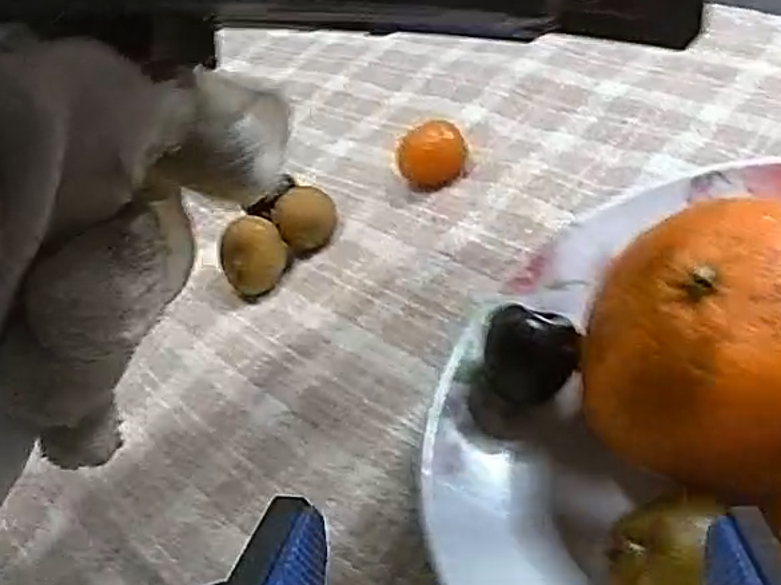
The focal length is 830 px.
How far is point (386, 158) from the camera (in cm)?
35.0
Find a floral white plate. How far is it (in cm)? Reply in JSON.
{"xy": [503, 537], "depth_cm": 18.3}
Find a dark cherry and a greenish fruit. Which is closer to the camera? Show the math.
Dark cherry: pixel (530, 353), depth ~ 19.8 cm
Greenish fruit: pixel (664, 570), depth ~ 16.0 cm
Depths: 16.0 < 19.8
Closer to the camera: greenish fruit
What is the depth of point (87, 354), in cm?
14.4
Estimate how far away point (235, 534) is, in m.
0.232
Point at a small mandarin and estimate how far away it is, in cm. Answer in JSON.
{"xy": [433, 152], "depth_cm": 31.8}
